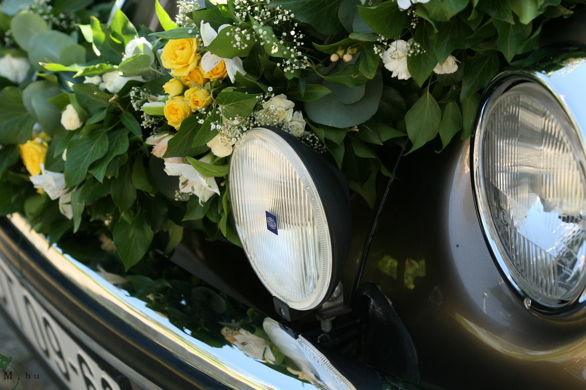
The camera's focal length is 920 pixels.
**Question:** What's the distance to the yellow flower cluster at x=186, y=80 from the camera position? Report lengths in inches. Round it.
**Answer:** 34 in.

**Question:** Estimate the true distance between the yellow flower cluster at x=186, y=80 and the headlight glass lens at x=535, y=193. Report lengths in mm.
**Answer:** 333 mm.

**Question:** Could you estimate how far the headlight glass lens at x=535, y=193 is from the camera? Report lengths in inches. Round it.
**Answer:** 28 in.

